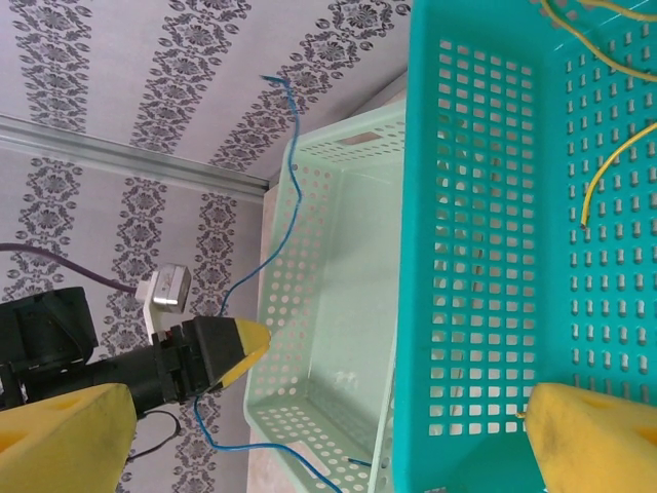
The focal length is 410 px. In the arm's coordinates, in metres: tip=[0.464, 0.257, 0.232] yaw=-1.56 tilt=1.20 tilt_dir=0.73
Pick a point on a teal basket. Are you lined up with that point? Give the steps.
Teal basket: pixel (482, 257)
Where the gripper would land if lowered straight down: right of the picture
Gap right in the picture ≈ -0.074 m
Gap up in the picture ≈ 0.082 m
Picture right, in the arm's axes = (cos(yaw), sin(yaw)) = (cos(-1.56), sin(-1.56)) = (0.011, -1.000)
Picture up, in the arm's axes = (-sin(yaw), cos(yaw)) = (1.000, 0.011)
Move = gap right × picture right + gap up × picture up = -0.074 × (0.011, -1.000) + 0.082 × (1.000, 0.011) = (0.081, 0.075) m
Target = tip + move = (0.464, 0.257) + (0.081, 0.075) = (0.545, 0.332) m
Distance to move = √(0.081² + 0.075²) = 0.110 m
Lined up (within 0.02 m)? 0.110 ≥ 0.02, so no
